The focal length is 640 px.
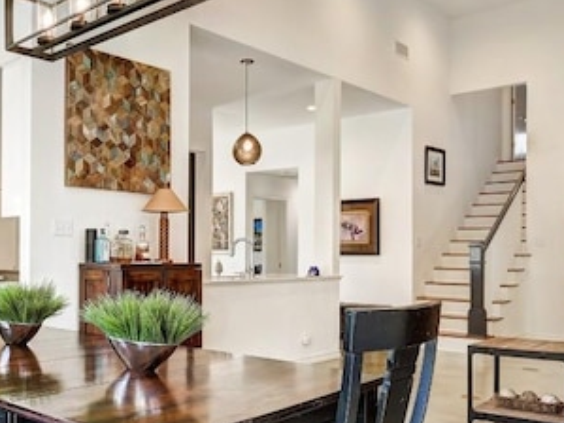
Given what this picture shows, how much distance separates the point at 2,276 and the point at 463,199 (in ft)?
21.7

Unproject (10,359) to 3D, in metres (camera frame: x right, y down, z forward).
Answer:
(-0.95, 0.52, 2.09)

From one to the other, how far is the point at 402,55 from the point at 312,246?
2.81 meters

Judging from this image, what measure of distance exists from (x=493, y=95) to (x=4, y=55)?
27.2ft

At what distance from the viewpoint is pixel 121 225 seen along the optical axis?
484cm

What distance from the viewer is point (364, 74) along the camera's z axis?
774 cm

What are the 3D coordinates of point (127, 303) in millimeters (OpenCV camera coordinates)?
(-454, 268, 1830)

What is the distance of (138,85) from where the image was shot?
4984 mm

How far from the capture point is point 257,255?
441 inches

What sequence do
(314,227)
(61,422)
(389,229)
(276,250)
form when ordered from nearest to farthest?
(61,422) → (314,227) → (389,229) → (276,250)

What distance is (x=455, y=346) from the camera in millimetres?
7840

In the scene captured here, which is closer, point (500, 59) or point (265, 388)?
point (265, 388)

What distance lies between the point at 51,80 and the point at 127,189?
987 mm

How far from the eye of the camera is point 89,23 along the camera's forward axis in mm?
2675

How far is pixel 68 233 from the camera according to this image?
4424 millimetres

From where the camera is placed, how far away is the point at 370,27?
7.96 metres

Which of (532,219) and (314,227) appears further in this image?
(532,219)

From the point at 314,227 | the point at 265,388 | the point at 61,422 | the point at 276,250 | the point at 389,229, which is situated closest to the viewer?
the point at 61,422

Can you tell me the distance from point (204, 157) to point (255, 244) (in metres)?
2.27

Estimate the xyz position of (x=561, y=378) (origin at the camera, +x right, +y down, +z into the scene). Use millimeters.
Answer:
(2405, 1495, 6143)

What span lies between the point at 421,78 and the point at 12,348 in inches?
298

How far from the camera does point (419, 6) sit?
9069 millimetres

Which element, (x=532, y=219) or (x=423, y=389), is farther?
(x=532, y=219)
